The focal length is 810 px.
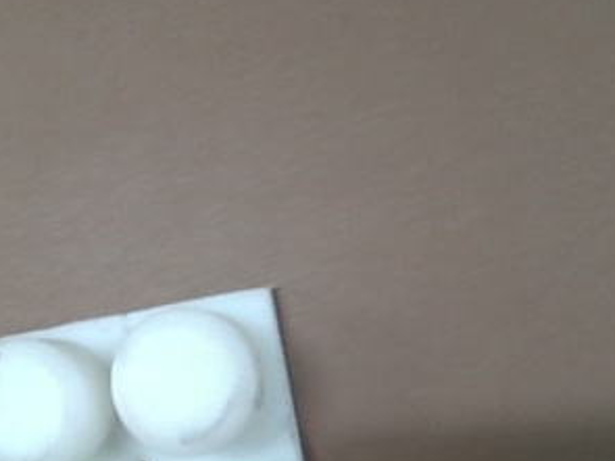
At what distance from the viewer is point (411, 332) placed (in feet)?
0.527

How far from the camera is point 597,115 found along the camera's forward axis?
164mm

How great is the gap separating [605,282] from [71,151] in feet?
0.366

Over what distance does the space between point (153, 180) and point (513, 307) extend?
0.077m

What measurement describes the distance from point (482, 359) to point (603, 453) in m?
0.027

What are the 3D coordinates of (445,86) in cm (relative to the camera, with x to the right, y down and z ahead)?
(2.7, -2.8, 16.8)

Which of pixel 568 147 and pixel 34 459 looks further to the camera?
pixel 568 147

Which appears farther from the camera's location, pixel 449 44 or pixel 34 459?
pixel 449 44

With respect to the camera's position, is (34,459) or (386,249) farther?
(386,249)

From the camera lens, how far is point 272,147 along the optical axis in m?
0.170

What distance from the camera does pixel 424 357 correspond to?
160 mm

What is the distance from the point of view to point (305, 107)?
170 millimetres

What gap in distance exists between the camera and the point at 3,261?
0.172 metres

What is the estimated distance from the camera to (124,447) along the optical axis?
0.506 feet

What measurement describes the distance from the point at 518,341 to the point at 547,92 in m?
0.049

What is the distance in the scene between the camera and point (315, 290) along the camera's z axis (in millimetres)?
164

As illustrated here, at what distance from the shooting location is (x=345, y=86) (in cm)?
17.0

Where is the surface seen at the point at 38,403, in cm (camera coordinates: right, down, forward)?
(-5.0, 3.2, 14.4)

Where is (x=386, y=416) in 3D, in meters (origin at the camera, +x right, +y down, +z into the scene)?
(0.015, 0.036, 0.159)

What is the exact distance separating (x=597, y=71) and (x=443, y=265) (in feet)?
0.155

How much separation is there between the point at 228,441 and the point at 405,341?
40 millimetres
